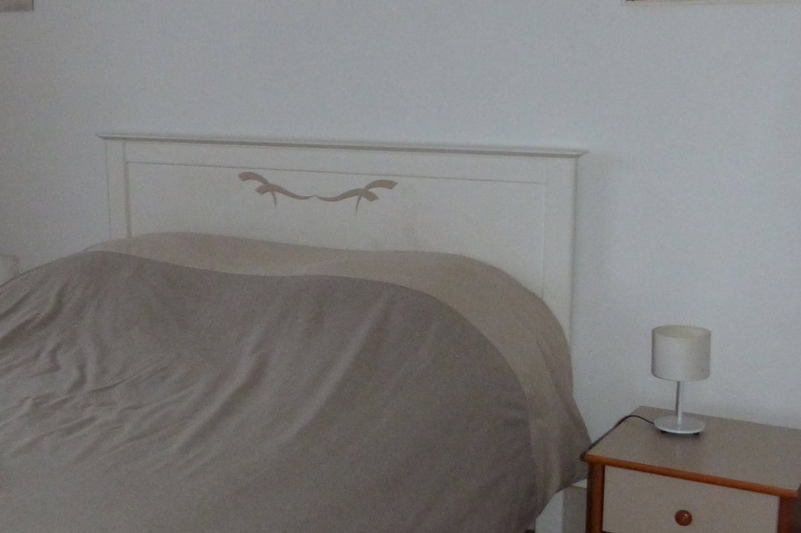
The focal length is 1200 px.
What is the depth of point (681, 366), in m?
2.89
